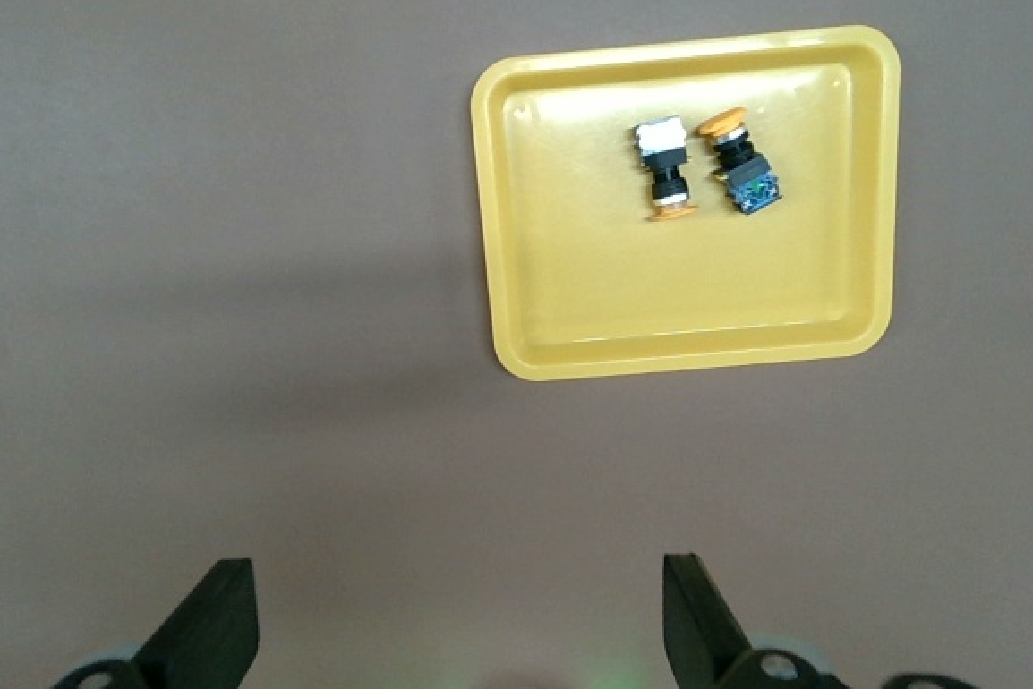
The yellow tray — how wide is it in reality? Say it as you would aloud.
Thirty-three centimetres.
